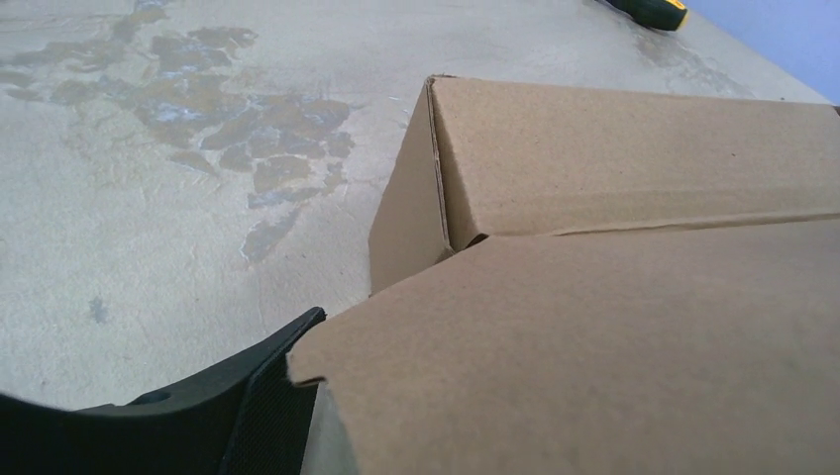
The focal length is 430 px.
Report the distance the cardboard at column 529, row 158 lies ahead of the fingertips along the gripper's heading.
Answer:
0.008 m
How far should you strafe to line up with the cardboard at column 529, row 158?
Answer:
right 0.034 m
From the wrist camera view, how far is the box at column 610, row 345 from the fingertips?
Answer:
0.094 m
